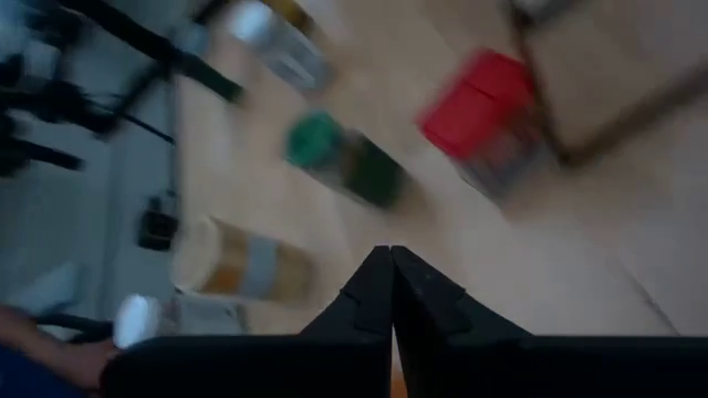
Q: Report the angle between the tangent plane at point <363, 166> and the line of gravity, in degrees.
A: 1
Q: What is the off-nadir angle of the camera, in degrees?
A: 41
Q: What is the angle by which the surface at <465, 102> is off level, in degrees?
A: 1
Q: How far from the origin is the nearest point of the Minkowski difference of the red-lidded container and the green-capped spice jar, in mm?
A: 49
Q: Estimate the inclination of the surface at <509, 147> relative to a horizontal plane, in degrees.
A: 89
